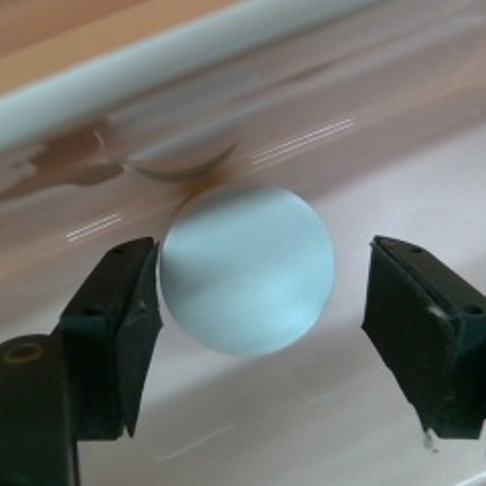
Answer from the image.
check: width of the pale blue ball < 3 inches? Reply YES or NO.
YES.
distance from camera to the pale blue ball, in inches? Answer in a sentence.
The range from the camera to the pale blue ball is 3.6 inches.
